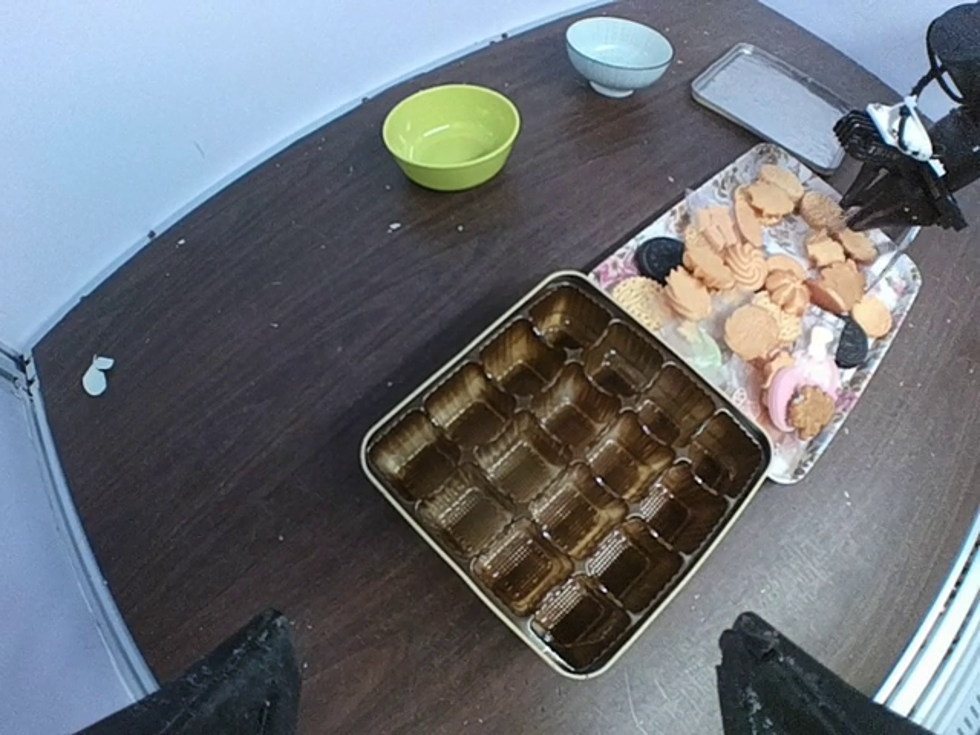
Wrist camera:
Operator: Vector, fingertips to the small white scrap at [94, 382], camera axes x right, y down, z forward, m.
Robot: -0.354, -0.054, 0.256
Operator: Find x, y, z, in m, such that the tan cookie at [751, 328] is at the fingertip point plus (x, y, z) along the camera axes x right, y down, z forward.
Robot: 0.176, -0.092, 0.244
